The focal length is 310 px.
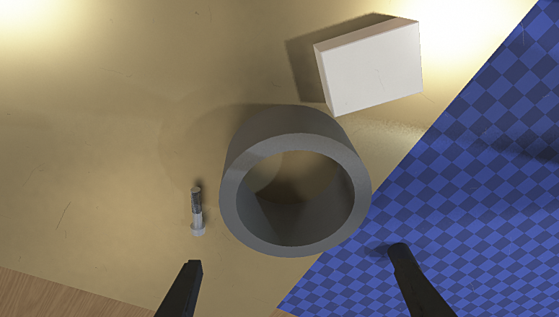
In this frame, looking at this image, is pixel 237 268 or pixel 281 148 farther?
pixel 237 268

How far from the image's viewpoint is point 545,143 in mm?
244

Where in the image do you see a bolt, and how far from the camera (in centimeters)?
(197, 213), 24.6 centimeters

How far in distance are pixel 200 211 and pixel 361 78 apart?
15.6cm

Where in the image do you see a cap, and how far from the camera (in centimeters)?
(400, 253), 27.6 centimeters

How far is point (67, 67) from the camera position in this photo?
0.20 m

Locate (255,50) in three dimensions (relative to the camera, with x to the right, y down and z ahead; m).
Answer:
(-0.015, -0.069, 0.198)

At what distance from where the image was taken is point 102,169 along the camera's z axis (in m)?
0.23

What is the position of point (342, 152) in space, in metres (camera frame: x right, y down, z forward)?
(0.036, -0.004, 0.182)

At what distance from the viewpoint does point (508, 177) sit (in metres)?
0.26

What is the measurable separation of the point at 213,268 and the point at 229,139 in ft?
0.45

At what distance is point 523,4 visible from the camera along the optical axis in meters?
0.20

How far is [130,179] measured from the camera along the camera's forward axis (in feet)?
0.78

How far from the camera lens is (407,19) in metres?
0.18

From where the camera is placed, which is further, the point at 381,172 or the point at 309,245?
the point at 381,172

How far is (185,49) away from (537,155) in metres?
0.27

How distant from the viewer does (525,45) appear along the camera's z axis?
0.679 feet

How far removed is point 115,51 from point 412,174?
9.14 inches

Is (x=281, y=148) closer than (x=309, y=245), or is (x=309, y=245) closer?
(x=281, y=148)

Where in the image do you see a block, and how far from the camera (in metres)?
(371, 66), 0.179 metres
